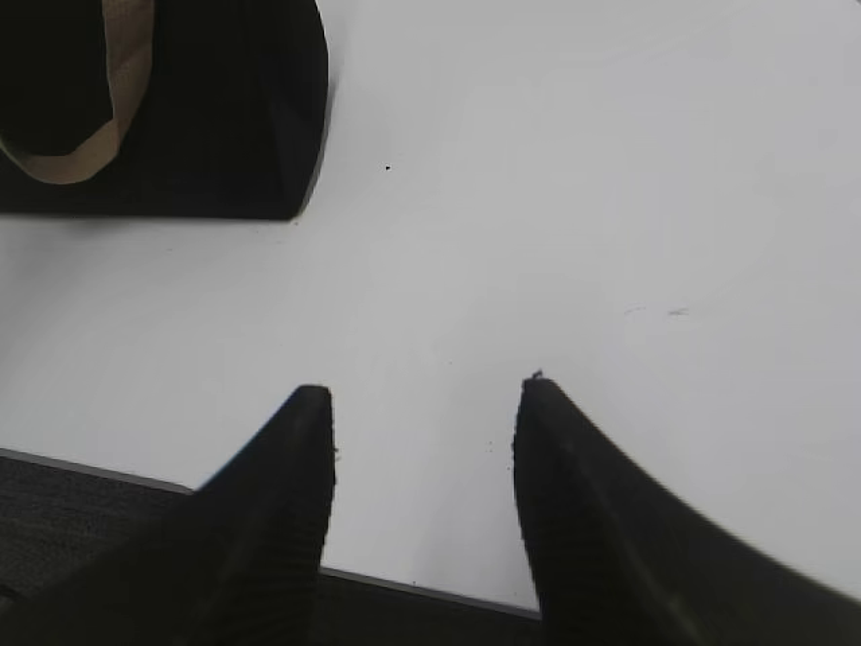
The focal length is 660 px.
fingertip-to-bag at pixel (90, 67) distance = 13.8 inches.
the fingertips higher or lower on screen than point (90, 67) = Lower.
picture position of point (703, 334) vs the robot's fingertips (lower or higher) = Higher.
